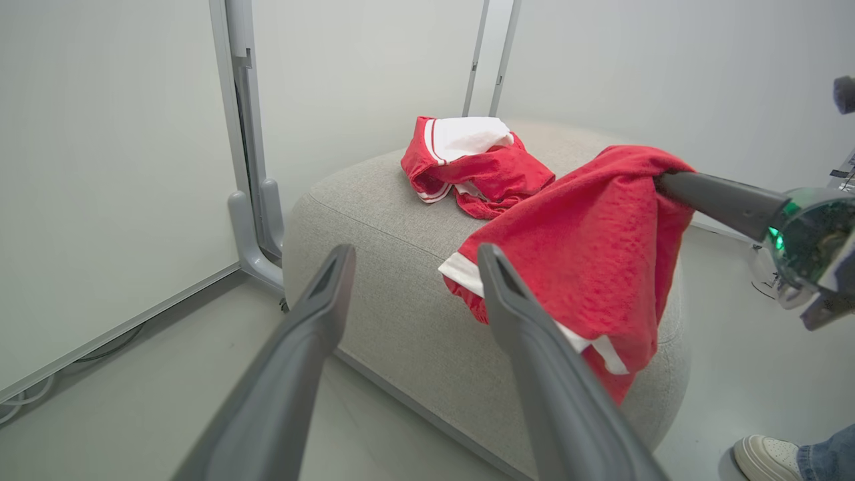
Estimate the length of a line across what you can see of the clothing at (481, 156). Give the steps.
Actual size ≈ 13.1 cm
Edges: (465, 210), (493, 117)
Size in pixels = sqrt((493 - 465)^2 + (210 - 117)^2) = 97 px
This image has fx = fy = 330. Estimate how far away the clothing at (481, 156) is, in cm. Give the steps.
Distance from the camera = focal length * actual size / size in pixels = 330 * 13.1 / 97 = 44.6 cm
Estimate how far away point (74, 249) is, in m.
0.45
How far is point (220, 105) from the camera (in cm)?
57.0
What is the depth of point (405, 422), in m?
0.54
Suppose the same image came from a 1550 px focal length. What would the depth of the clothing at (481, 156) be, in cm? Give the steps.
Distance from the camera = focal length * actual size / size in pixels = 1550 * 13.1 / 97 = 209.3 cm
